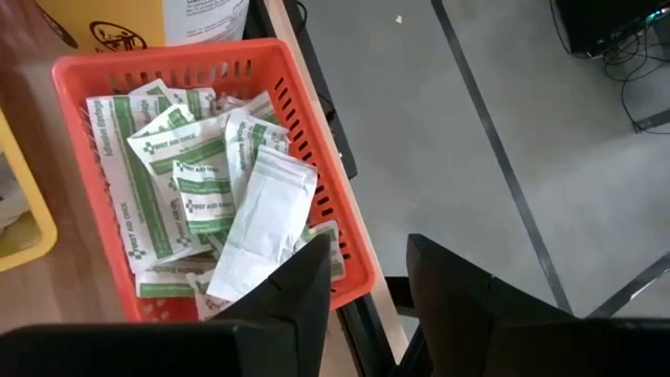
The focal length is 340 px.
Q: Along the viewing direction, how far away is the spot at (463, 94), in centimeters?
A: 158.7 cm
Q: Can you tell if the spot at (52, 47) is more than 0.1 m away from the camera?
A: Yes
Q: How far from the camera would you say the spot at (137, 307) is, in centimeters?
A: 13.8 cm
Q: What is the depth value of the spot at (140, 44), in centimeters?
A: 16.2 cm
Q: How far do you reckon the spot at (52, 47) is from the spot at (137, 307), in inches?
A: 6.7 in
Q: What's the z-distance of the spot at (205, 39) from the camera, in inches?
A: 7.0 in
